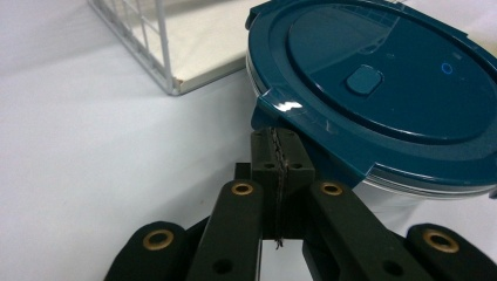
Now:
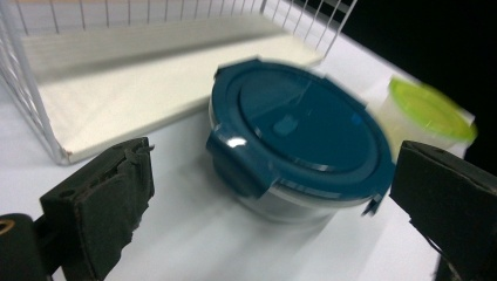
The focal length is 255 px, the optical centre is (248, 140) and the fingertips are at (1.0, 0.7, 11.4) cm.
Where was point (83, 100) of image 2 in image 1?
[182, 35]
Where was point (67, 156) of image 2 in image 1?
[178, 85]
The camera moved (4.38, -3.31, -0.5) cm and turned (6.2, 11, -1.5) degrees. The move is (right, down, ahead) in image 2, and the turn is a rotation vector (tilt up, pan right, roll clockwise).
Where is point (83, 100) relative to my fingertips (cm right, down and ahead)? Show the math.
Match in image 1: (182, 35)
Lens distortion: small
Corrected for the turn = (182, 35) rotated by (-6.2, -11, 1.5) degrees = (133, 58)
Shift in x = 133 − 83 = 50 px
Pixels from centre = 133 − 248 = -115 px
Depth = (focal length × move right − pixels from centre × move ahead) ÷ shift = (255 × 4.38 − (-115) × (-0.5)) ÷ 50 = (1116.9 − 57.5) ÷ 50 = 1059.4 ÷ 50 = 21.2 cm
Right of the camera = (x − centre x) × depth ÷ focal length = (83 − 248) × 21.2 ÷ 255 = -13.7 cm
Down from the camera = (y − centre y) × depth ÷ focal length = (100 − 140) × 21.2 ÷ 255 = -3.3 cm
Offset = (right, down, depth) − fingertips = (-13.7, -3.3, 21.2) − (1.0, 0.7, 11.4) = (-14.7, -4.0, 9.8) cm
Is that point where the fingertips would close? no
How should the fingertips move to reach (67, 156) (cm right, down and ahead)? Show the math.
Match in image 1: (178, 85)
Lens distortion: small
Corrected for the turn = (178, 85) rotated by (-6.2, -11, 1.5) degrees = (125, 108)
Shift in x = 125 − 67 = 58 px
Pixels from centre = 125 − 248 = -123 px
Depth = (focal length × move right − pixels from centre × move ahead) ÷ shift = (255 × 4.38 − (-123) × (-0.5)) ÷ 58 = (1116.9 − 61.5) ÷ 58 = 1055.4 ÷ 58 = 18.2 cm
Right of the camera = (x − centre x) × depth ÷ focal length = (67 − 248) × 18.2 ÷ 255 = -12.9 cm
Down from the camera = (y − centre y) × depth ÷ focal length = (156 − 140) × 18.2 ÷ 255 = 1.1 cm
Offset = (right, down, depth) − fingertips = (-12.9, 1.1, 18.2) − (1.0, 0.7, 11.4) = (-13.9, 0.4, 6.8) cm
Is that point where the fingertips would close? no
